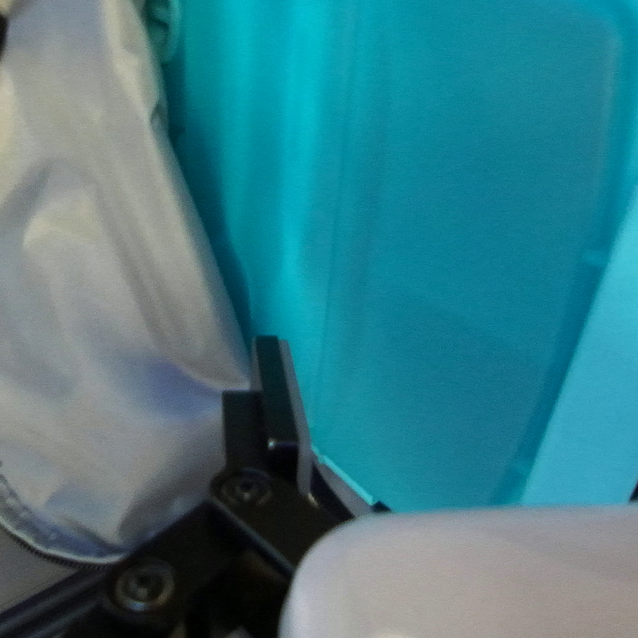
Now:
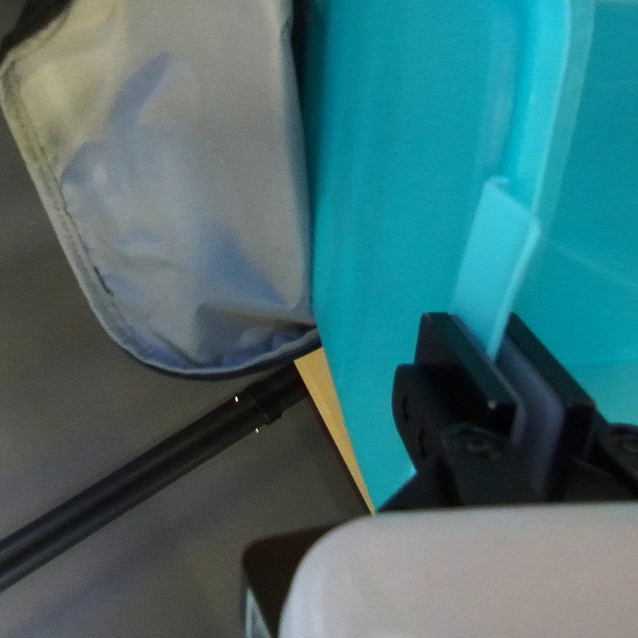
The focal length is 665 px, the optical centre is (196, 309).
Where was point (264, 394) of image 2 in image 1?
hidden
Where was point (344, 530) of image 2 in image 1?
on the gripper
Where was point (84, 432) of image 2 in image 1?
hidden
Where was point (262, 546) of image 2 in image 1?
on the gripper
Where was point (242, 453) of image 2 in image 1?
hidden
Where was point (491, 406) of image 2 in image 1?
on the gripper
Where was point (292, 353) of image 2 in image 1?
hidden
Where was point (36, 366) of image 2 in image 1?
hidden
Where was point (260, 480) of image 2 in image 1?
hidden
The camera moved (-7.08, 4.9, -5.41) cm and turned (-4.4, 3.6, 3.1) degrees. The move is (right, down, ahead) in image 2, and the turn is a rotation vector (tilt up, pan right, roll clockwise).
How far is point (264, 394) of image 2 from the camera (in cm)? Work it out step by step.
Match in image 1: hidden, so can't triangulate
Depth ≈ 74.2 cm
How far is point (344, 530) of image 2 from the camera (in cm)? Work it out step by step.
Match in image 1: it moves with the camera, so can't triangulate
Depth ≈ 7.7 cm
